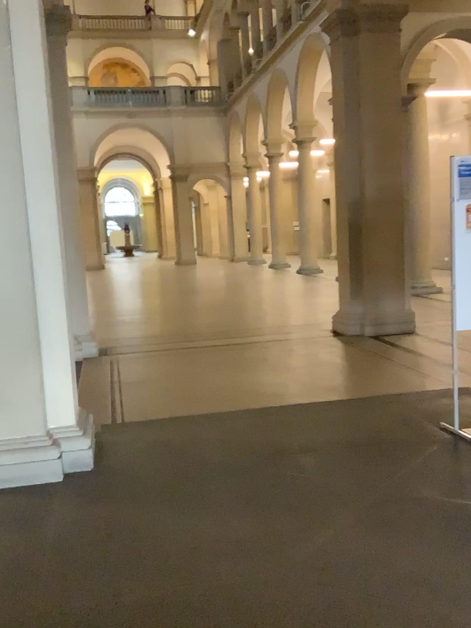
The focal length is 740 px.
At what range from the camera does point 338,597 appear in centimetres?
297

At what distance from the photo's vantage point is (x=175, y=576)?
324cm

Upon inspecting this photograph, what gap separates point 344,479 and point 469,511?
0.81m

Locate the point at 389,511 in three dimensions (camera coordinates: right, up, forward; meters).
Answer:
(0.80, -1.03, 3.80)

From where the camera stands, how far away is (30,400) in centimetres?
472

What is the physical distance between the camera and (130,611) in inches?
117

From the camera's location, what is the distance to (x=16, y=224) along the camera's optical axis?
457 centimetres

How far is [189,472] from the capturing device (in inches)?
182

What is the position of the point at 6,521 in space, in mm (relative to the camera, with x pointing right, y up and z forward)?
(-1226, -1112, 3994)

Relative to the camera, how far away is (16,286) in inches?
181

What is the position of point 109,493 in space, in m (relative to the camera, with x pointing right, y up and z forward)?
(-0.73, -1.05, 4.33)

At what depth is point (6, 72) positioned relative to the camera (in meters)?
4.49

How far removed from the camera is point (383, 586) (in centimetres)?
302
